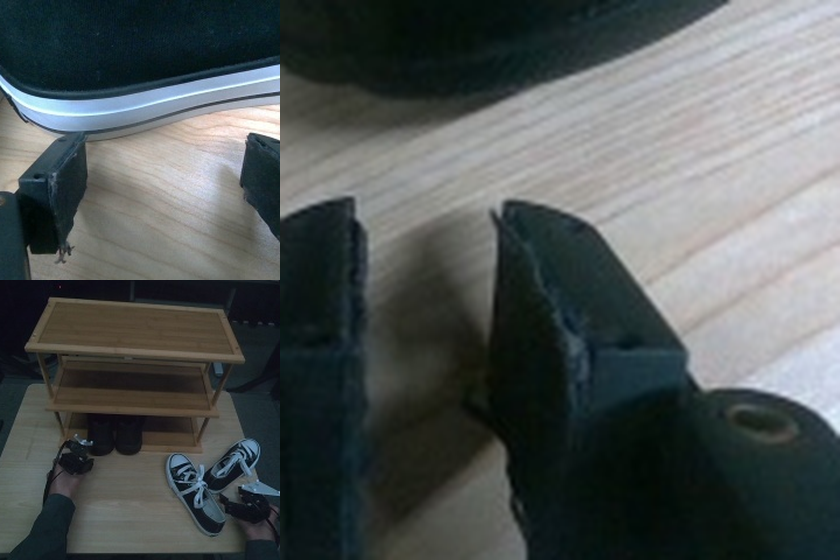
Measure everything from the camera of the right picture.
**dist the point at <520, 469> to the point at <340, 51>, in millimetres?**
44 millimetres or so.

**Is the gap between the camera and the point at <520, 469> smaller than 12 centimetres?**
Yes.

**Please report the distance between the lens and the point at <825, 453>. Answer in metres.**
It's 0.071 metres away.

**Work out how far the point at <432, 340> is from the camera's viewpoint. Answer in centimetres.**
It's 11.2 centimetres away.

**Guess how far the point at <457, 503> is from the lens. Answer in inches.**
Estimated at 4.2 inches.

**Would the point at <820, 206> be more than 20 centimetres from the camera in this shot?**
No.

